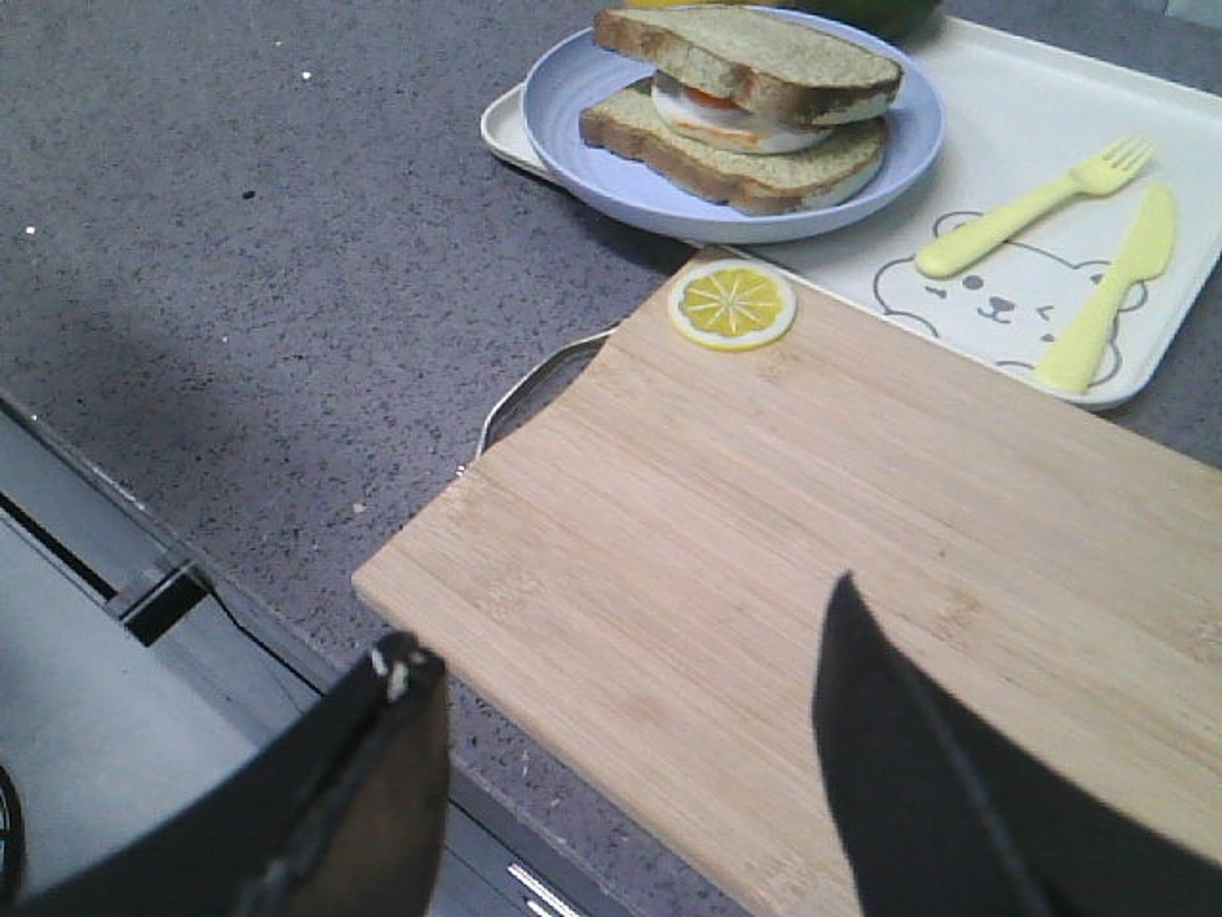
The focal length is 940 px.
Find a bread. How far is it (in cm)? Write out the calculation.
Location: (760, 186)
Edge pixels: (581, 126), (871, 176)
Size in the image = √((871 − 581)² + (176 − 126)²) = 294 px
Actual size ≈ 15.6 cm
Depth = focal length × actual size ÷ size in the image = 940 × 15.6 ÷ 294 = 49.9 cm
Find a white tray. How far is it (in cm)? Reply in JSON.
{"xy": [1033, 106], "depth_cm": 54.8}
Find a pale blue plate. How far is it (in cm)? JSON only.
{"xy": [575, 75], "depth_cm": 54.8}
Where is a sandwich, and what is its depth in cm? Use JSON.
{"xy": [757, 113], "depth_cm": 45.4}
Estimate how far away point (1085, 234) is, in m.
0.476
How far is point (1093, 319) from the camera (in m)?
0.433
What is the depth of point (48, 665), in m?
1.373
